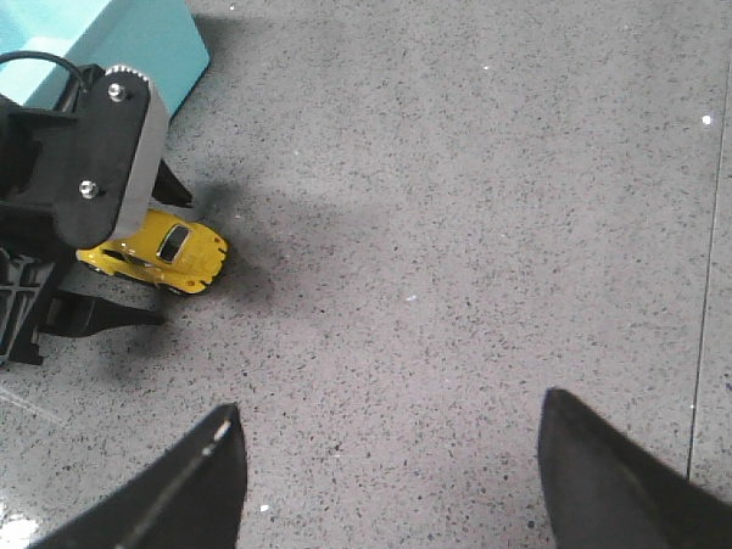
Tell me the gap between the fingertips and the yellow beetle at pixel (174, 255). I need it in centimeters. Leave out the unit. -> 29.1
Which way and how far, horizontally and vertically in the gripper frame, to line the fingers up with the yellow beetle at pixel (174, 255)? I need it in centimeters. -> left 13.5, then down 4.6
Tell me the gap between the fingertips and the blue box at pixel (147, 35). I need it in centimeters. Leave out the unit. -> 41.6
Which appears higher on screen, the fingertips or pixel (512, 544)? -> the fingertips
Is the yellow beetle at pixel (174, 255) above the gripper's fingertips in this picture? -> yes
